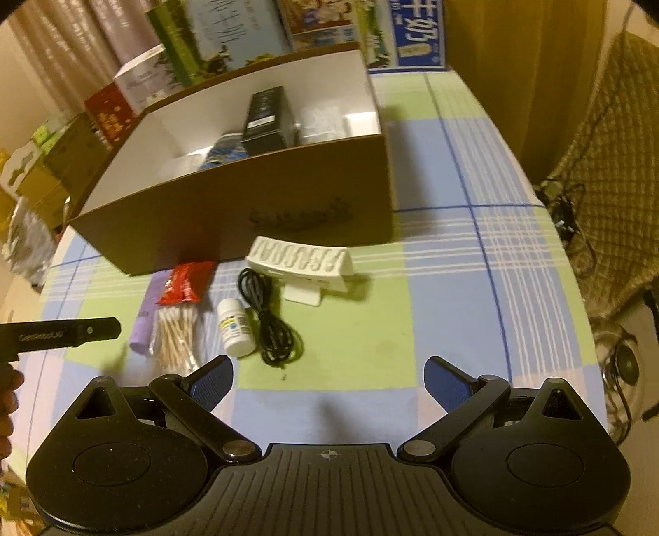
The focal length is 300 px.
Determine the distance from pixel column 496, row 156 to pixel column 399, row 82. [millimetres] Reply in plain English.
That's roughly 249 mm.
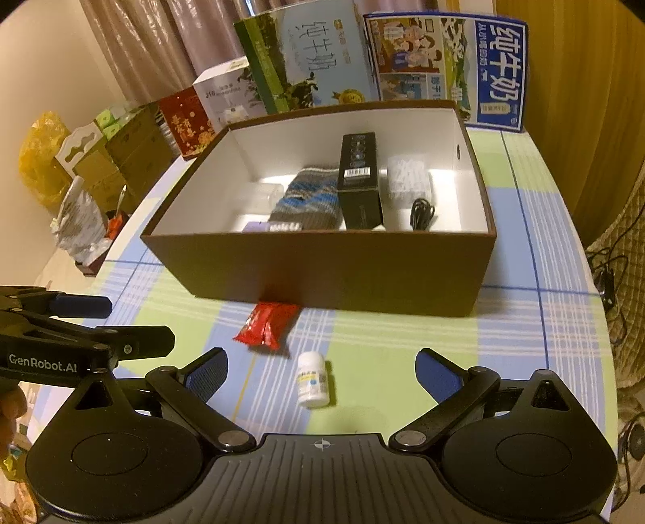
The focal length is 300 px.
Determine the distance from pixel column 512, row 179 to pixel column 366, row 348. [millimetres] Reply in plain English.
That's roughly 338 mm.
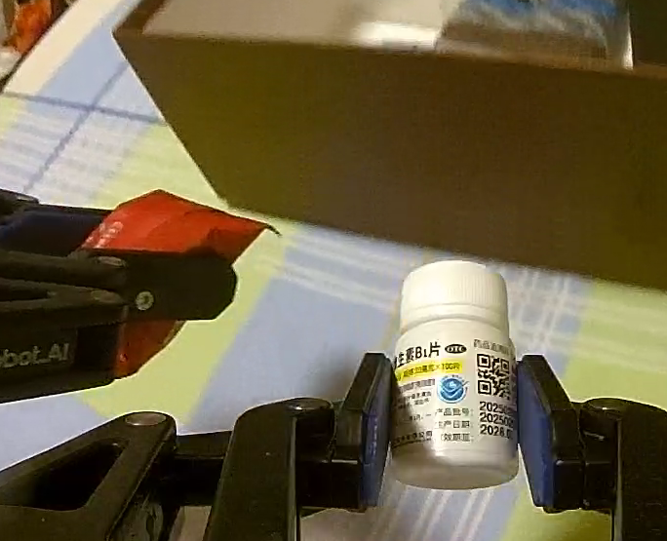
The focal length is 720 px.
Determine the distance from pixel column 257, row 215 to pixel column 542, row 529. [millimetres] Reply in plain English.
That's roughly 215 mm.
